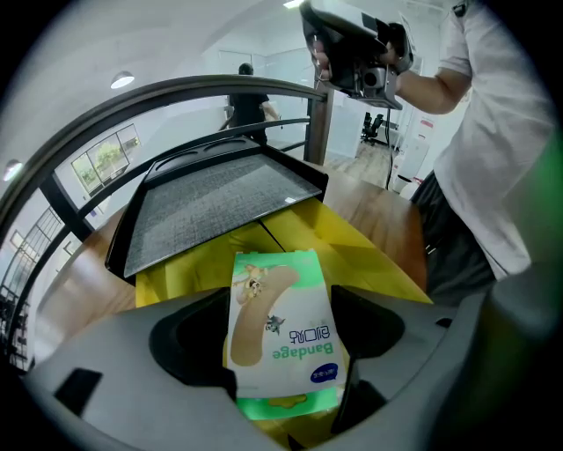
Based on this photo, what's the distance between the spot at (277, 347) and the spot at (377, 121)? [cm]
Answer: 615.6
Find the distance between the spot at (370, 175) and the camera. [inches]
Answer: 76.9
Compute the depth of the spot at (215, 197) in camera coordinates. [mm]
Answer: 125
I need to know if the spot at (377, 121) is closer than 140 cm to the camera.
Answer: no
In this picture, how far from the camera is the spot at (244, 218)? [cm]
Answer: 10.9
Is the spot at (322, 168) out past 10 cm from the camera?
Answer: yes
